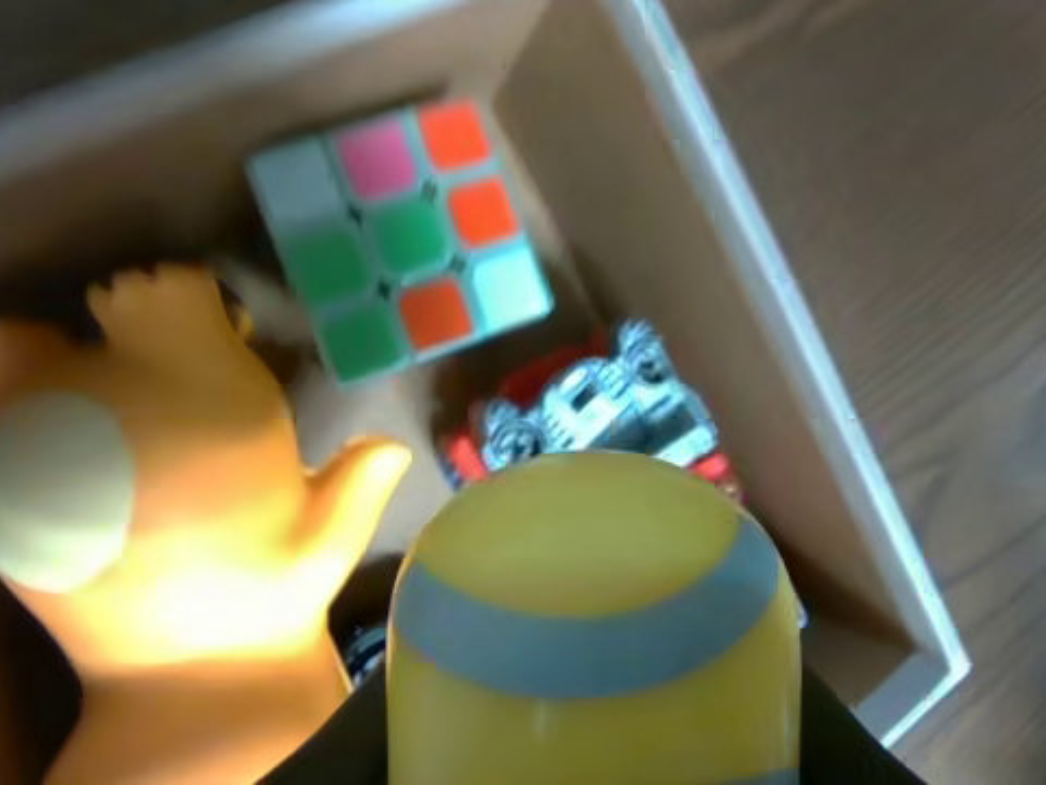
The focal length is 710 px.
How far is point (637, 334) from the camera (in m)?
0.186
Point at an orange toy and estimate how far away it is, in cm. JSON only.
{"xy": [151, 522], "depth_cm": 13.6}
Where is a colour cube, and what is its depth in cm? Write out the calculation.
Position in the image: (384, 195)
Edge pixels: (358, 123), (443, 354)
Span in the image = sqrt((443 - 358)^2 + (354 - 123)^2) = 246 px
Actual span: about 5.8 cm
Distance = focal length * actual span / span in the image = 710 * 5.8 / 246 = 16.7 cm
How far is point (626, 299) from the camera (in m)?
0.209
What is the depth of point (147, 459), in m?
0.136
